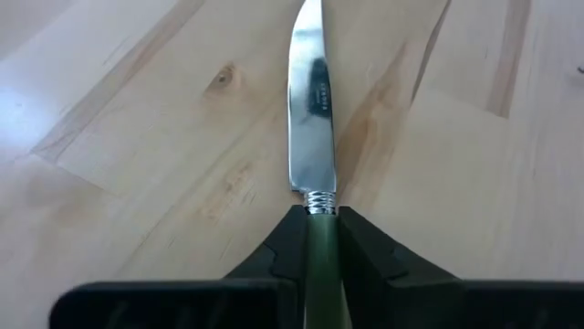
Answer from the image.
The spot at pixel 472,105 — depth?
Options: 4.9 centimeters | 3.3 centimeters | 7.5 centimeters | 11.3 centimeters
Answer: 11.3 centimeters
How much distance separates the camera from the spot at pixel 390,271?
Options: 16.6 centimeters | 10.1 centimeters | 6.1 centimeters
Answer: 6.1 centimeters
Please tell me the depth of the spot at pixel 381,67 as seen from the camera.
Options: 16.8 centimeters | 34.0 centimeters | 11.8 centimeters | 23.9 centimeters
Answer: 11.8 centimeters
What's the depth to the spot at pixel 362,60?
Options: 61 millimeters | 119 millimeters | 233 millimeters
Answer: 119 millimeters
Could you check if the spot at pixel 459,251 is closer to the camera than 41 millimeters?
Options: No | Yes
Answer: No
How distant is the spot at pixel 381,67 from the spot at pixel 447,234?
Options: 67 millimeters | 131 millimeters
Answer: 67 millimeters
